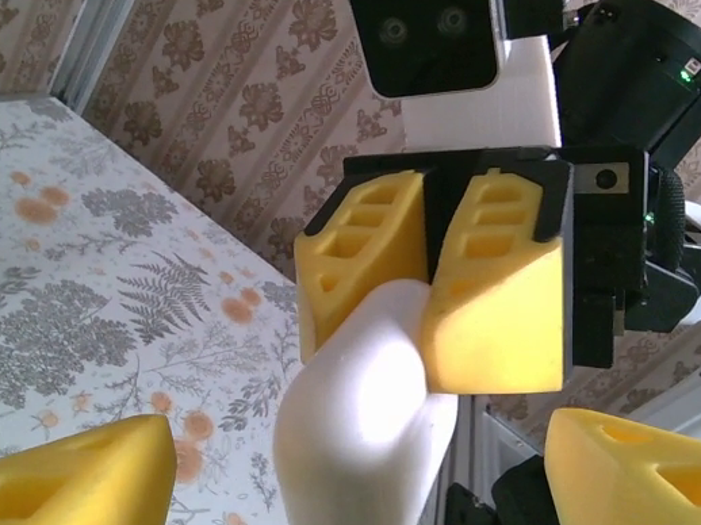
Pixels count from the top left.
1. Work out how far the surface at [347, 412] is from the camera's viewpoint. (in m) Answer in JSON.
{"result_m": 0.084}
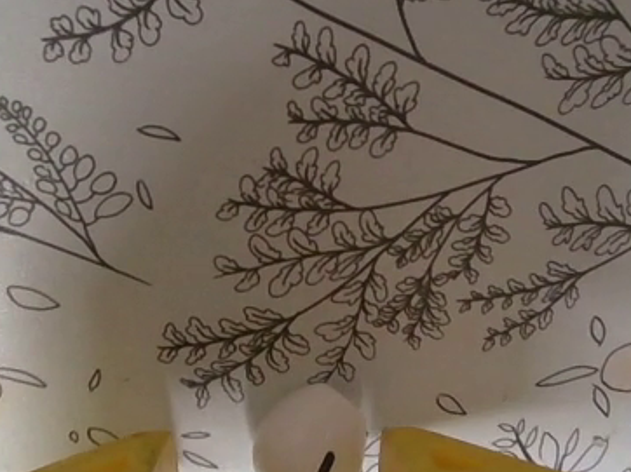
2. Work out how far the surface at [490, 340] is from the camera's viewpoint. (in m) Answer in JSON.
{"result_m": 0.100}
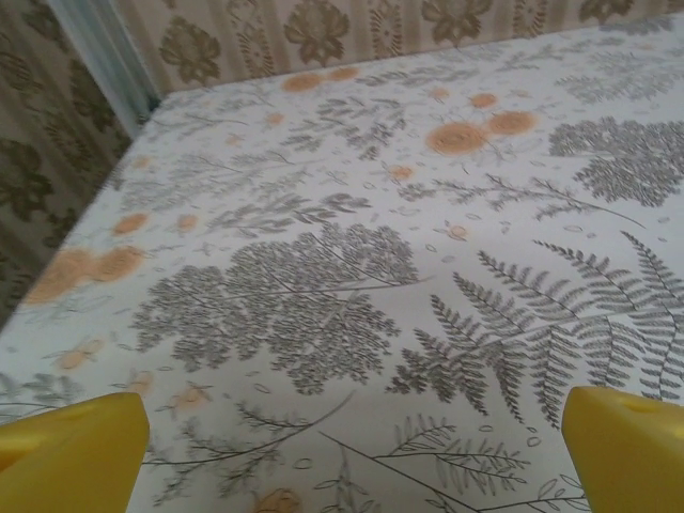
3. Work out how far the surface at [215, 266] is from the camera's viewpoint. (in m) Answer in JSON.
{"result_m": 0.246}
